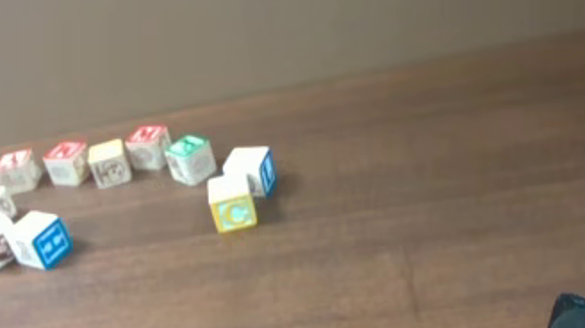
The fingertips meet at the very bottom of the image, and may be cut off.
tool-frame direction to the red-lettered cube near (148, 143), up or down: down
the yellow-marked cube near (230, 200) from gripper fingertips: 32.6 cm
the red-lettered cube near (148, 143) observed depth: 52.5 cm
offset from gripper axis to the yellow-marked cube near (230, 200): left 2.8 cm, down 16.3 cm
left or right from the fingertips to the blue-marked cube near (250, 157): left
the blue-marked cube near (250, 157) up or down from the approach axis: down
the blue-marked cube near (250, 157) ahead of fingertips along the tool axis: 33.0 cm
